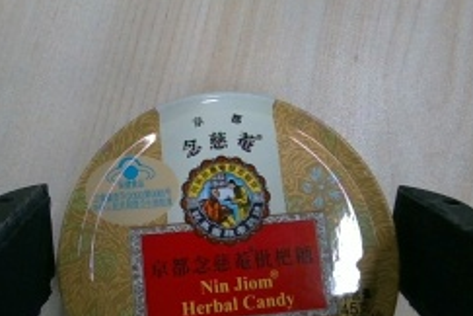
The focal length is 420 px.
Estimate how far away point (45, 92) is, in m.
0.116
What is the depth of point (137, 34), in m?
0.119
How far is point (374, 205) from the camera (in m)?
0.090
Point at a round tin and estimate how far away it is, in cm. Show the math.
Position in the image: (226, 264)
Edge pixels: (59, 256), (395, 251)
Apparent span = √((395 − 59)² + (256 − 251)²) = 336 px
Physical span ≈ 7.0 cm
Depth = focal length × physical span ÷ apparent span = 420 × 7.0 ÷ 336 = 8.8 cm
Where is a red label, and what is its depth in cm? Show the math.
Position in the image: (254, 277)
Edge pixels: (145, 280), (321, 264)
Apparent span = √((321 − 145)² + (280 − 264)²) = 177 px
Physical span ≈ 3.6 cm
Depth = focal length × physical span ÷ apparent span = 420 × 3.6 ÷ 177 = 8.5 cm
